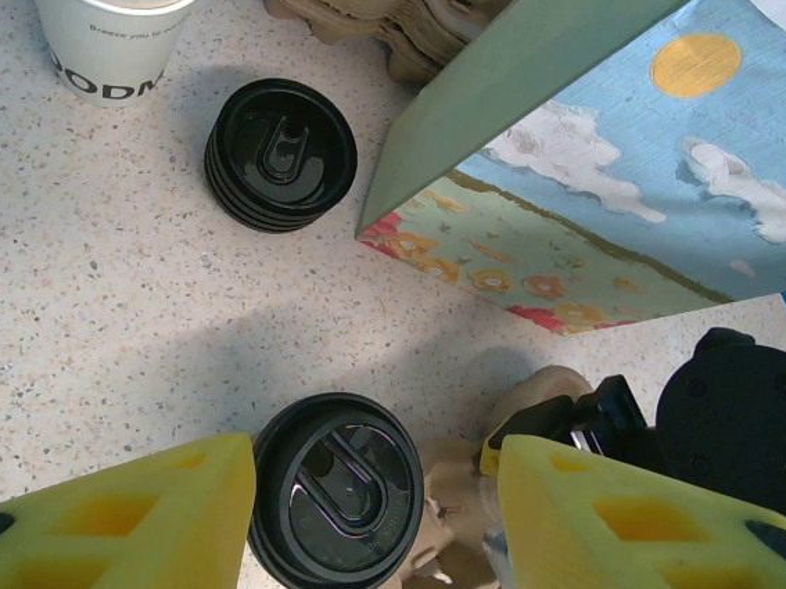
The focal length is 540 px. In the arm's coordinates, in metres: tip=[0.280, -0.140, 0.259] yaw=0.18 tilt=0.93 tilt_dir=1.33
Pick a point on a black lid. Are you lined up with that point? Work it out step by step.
Black lid: pixel (280, 148)
Spot straight below the gripper: (167, 458)
Error right in the picture ≈ 0.040 m
Error up in the picture ≈ 0.186 m
Picture right, in the arm's axes = (cos(yaw), sin(yaw)) = (cos(0.18), sin(0.18)) = (0.984, 0.179)
Picture up, in the arm's axes = (-sin(yaw), cos(yaw)) = (-0.179, 0.984)
Move = error right × picture right + error up × picture up = 0.040 × (0.984, 0.179) + 0.186 × (-0.179, 0.984) = (0.006, 0.190) m
New position = tip + move = (0.280, -0.140) + (0.006, 0.190) = (0.286, 0.050) m
Distance to move = √(0.006² + 0.190²) = 0.190 m
Lined up (within 0.02 m)? 0.190 ≥ 0.02, so no
